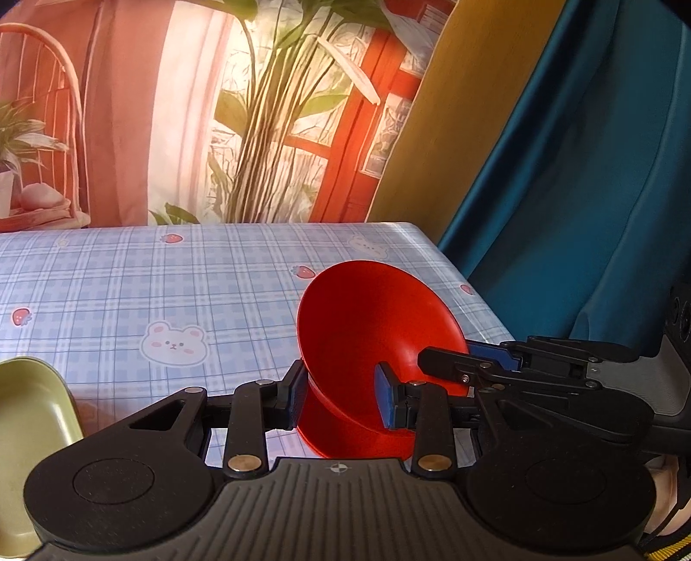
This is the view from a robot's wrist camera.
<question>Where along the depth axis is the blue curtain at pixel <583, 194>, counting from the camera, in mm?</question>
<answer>345 millimeters.</answer>
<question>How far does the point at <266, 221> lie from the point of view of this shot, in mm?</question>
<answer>532 millimeters.</answer>
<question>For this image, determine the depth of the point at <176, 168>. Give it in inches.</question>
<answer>16.2 inches.</answer>
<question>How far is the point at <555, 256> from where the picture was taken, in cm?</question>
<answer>39.6 centimeters.</answer>
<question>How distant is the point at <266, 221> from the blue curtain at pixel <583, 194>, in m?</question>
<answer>0.502 meters.</answer>
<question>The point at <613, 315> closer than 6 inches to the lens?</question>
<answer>No.</answer>
